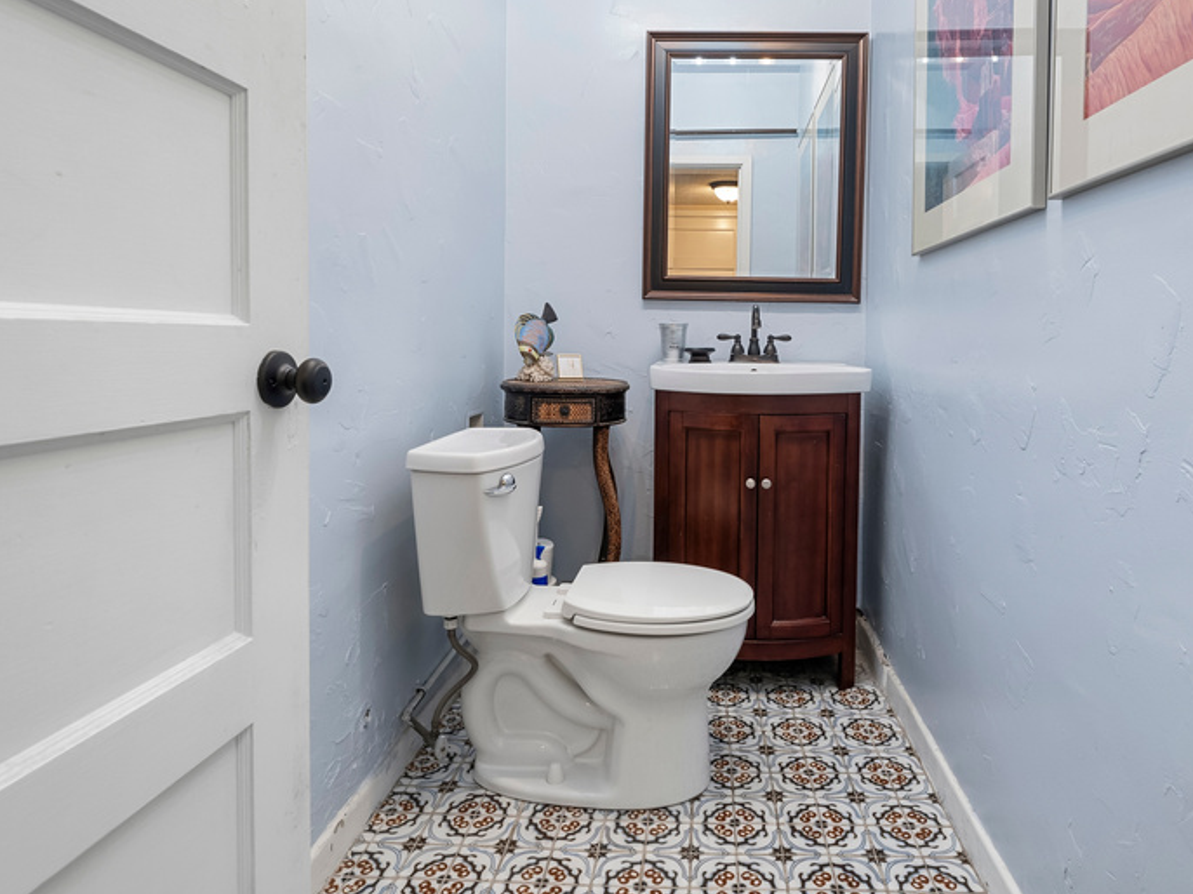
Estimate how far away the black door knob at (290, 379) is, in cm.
85.1
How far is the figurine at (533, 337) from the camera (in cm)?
198.8
